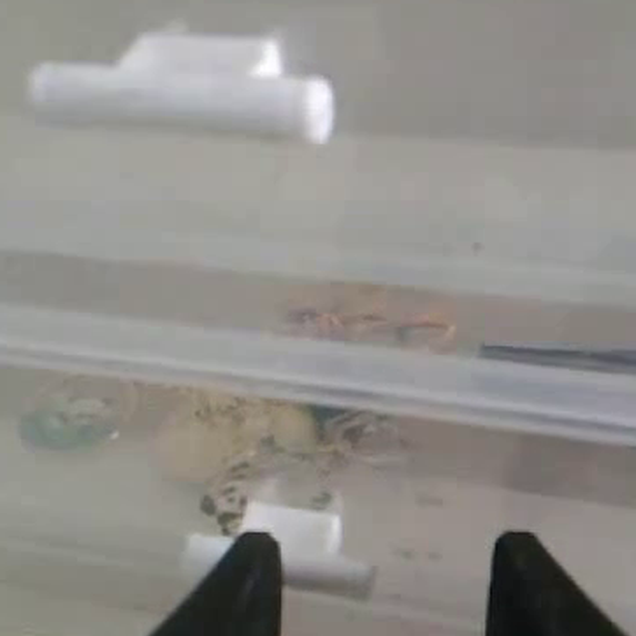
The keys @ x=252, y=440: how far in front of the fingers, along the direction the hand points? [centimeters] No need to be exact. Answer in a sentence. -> Moving straight along its axis, the tool tip reaches the level of the keys @ x=252, y=440 after 7 centimeters.
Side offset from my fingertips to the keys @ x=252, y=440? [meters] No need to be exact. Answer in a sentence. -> For the fingers to line up with the keys @ x=252, y=440, the hand should shift 0.03 meters left.
